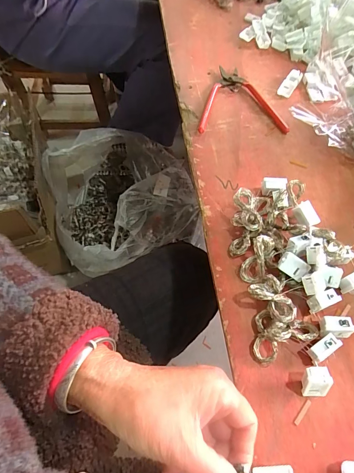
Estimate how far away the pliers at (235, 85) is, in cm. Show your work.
Edge pixels: (197, 129), (289, 129)
Actual size parallel to the image plane ≈ 12.9 cm
Apparent size = 289 − 197 = 92 px
Focal length ≈ 310 px
Depth = focal length × actual size / apparent size = 310 × 12.9 / 92 = 43.5 cm
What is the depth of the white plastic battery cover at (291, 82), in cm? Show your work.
Edge pixels: (299, 70), (281, 96)
Actual size parallel to the image plane ≈ 4.8 cm
Apparent size = √((299 − 281)² + (96 − 70)²) = 32 px
Depth = focal length × actual size / apparent size = 310 × 4.8 / 32 = 46.5 cm
